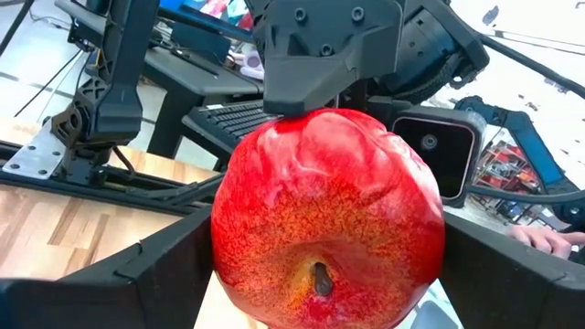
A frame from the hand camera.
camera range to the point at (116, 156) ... 539 mm
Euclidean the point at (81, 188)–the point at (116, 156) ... 119 mm
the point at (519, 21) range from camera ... 3169 mm
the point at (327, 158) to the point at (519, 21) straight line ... 4232 mm
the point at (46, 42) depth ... 2693 mm
